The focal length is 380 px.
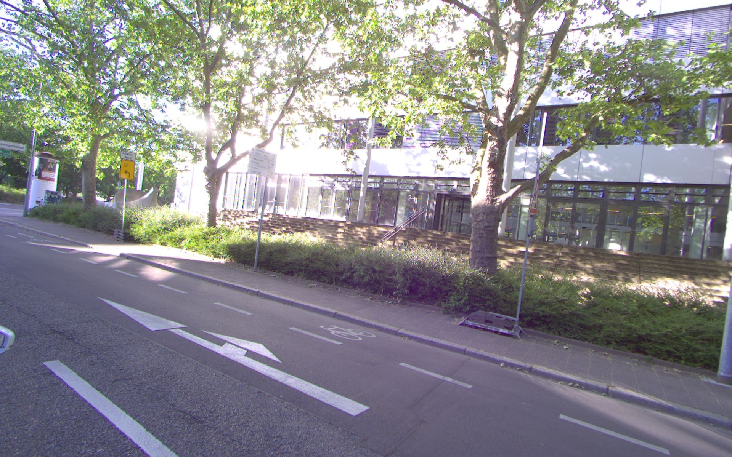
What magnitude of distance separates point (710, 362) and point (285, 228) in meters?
18.0

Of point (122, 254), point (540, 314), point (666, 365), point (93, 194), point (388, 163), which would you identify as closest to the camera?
point (666, 365)

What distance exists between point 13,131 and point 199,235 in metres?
40.3

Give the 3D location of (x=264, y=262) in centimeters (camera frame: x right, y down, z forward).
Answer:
(-318, 70, 1155)

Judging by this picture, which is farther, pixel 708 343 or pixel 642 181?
pixel 642 181

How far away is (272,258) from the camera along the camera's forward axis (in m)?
11.4

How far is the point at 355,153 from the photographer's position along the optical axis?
1313cm

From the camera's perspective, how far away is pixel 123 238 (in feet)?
49.3

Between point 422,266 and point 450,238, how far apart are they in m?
8.69

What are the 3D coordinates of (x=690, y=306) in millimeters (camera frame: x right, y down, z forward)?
(6337, 1285, 7394)

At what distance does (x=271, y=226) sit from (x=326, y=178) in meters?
9.58

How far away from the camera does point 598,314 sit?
7.64 m

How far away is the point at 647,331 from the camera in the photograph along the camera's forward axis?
261 inches

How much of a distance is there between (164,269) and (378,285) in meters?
6.13

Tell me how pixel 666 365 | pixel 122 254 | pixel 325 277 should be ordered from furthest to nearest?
pixel 122 254
pixel 325 277
pixel 666 365

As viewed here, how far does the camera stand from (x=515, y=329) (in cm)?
716

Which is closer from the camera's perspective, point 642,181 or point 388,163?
point 642,181

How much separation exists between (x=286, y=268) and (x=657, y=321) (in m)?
8.69

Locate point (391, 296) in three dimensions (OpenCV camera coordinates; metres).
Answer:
(0.58, 1.35, 9.20)

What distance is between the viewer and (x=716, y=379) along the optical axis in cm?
589

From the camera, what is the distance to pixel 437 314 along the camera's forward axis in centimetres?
818

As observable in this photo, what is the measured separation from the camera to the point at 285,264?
11044 mm

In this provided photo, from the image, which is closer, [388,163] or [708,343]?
[708,343]
